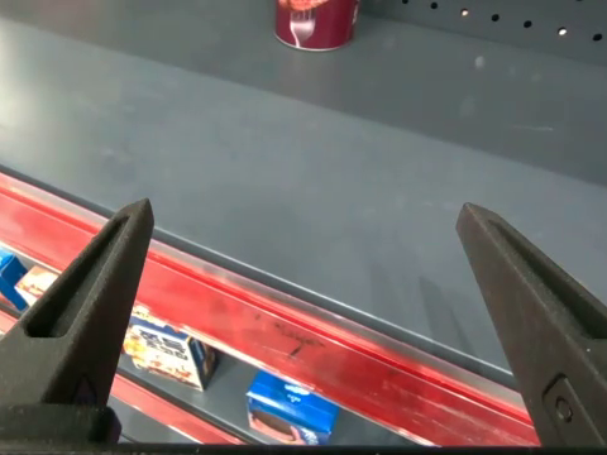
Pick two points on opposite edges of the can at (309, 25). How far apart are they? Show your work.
Physical size ~ 6.2 cm
Edges: (276, 25), (353, 25)
Apparent size = 353 - 276 = 77 px
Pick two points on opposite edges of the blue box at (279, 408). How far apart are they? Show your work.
Physical size ~ 9.3 cm
Edges: (246, 394), (331, 432)
Apparent size = sqrt((331 - 246)**2 + (432 - 394)**2) = 93 px
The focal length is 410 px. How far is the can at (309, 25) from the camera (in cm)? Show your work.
Depth = focal length * physical size / apparent size = 410 * 6.2 / 77 = 33.0 cm
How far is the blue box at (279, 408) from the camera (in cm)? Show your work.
Depth = focal length * physical size / apparent size = 410 * 9.3 / 93 = 41.0 cm
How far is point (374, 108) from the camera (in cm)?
28.3
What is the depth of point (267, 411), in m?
0.43
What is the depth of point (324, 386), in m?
0.20
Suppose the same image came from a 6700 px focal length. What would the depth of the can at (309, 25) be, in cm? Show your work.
Depth = focal length * physical size / apparent size = 6700 * 6.2 / 77 = 539.5 cm
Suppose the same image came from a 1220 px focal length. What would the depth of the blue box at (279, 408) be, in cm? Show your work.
Depth = focal length * physical size / apparent size = 1220 * 9.3 / 93 = 122.0 cm
